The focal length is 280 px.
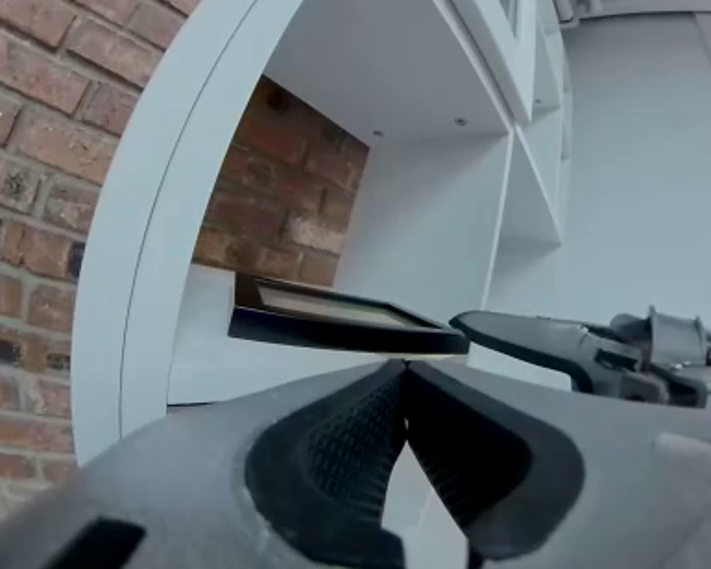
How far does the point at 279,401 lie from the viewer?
8.5 cm

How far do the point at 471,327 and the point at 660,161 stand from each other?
4.243 feet

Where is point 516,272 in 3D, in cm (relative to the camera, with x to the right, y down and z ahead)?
(54.1, -2.5, 85.2)

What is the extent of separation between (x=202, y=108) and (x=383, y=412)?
117 mm

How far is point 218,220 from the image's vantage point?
365 mm

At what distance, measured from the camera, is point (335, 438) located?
0.077m

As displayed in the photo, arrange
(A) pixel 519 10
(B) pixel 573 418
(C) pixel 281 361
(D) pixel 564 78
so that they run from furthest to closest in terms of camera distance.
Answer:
1. (D) pixel 564 78
2. (A) pixel 519 10
3. (C) pixel 281 361
4. (B) pixel 573 418

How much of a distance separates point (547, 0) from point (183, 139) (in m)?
0.958

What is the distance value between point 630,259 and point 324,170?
102.1cm

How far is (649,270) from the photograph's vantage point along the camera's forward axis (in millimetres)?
639

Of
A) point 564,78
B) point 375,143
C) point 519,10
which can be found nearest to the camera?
point 519,10

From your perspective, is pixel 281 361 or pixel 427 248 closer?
pixel 281 361

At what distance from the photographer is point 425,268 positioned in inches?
12.29

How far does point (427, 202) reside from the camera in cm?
31.9

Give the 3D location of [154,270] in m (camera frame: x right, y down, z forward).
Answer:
(-0.061, -0.002, 0.079)

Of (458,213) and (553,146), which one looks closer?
(458,213)

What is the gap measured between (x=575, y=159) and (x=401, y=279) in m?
1.014

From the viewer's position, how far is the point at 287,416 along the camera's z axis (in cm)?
7.7

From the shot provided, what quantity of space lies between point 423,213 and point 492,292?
709 mm

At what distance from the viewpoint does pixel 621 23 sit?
0.626m

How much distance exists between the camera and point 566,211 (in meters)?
0.774

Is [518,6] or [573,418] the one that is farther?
[518,6]

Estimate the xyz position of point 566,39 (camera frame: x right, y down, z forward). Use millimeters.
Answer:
(1076, -1256, 839)
